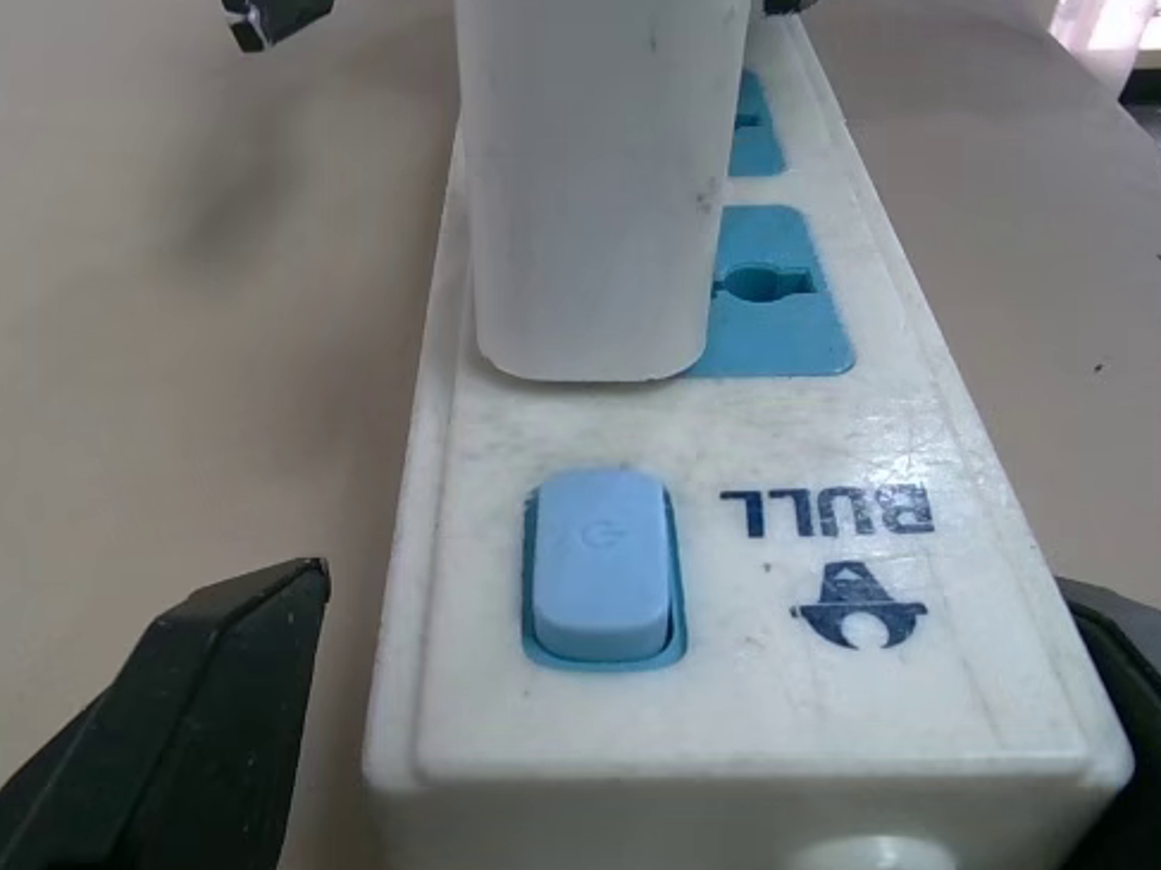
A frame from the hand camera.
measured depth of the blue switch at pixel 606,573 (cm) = 7.7
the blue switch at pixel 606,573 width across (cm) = 1.1
